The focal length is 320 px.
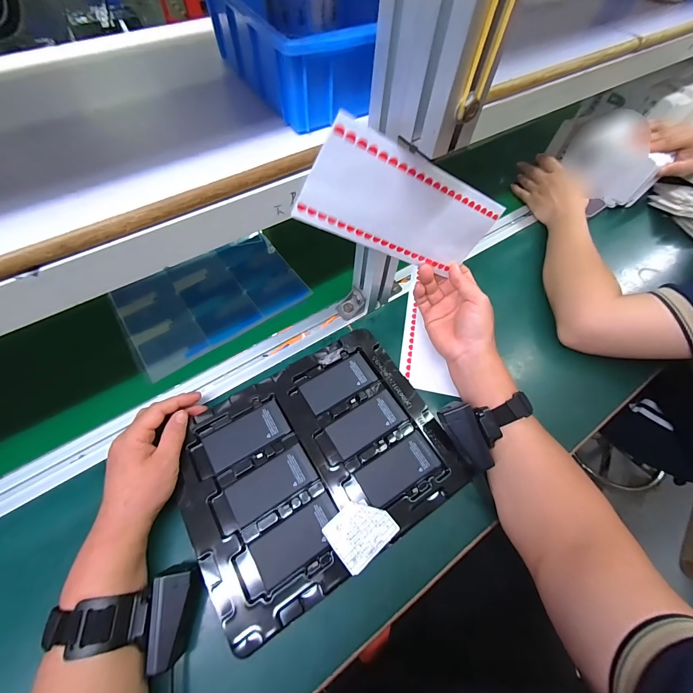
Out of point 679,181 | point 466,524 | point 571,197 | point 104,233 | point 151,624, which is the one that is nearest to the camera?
point 104,233

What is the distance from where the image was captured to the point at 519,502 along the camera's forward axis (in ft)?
1.074

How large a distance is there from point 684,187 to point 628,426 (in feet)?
1.616

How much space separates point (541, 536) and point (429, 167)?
1.179ft

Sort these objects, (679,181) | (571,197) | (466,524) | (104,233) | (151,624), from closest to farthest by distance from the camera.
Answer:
(104,233) → (151,624) → (466,524) → (571,197) → (679,181)

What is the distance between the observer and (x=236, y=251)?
1.706 feet

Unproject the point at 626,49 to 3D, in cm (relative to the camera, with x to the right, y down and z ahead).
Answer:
(35.2, -37.2, 40.5)

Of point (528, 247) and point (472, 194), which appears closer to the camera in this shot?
point (472, 194)

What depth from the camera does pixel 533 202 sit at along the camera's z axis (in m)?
0.581

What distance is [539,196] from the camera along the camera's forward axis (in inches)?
22.46

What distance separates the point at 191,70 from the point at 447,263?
0.487 metres

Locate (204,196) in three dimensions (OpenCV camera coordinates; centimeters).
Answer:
(-10.7, -11.2, 24.2)

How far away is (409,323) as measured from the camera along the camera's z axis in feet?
1.528

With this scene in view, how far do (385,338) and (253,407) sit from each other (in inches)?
7.80

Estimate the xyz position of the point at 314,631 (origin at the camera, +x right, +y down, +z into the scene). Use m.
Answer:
(-0.030, 0.267, 0.303)

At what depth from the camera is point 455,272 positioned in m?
0.378

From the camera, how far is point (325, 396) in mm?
383

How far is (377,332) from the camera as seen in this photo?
45.6 centimetres

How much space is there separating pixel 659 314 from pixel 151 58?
2.462ft

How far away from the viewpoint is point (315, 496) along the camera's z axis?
1.087ft

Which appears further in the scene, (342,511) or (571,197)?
(571,197)

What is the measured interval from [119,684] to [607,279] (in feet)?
2.192

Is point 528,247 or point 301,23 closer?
point 301,23
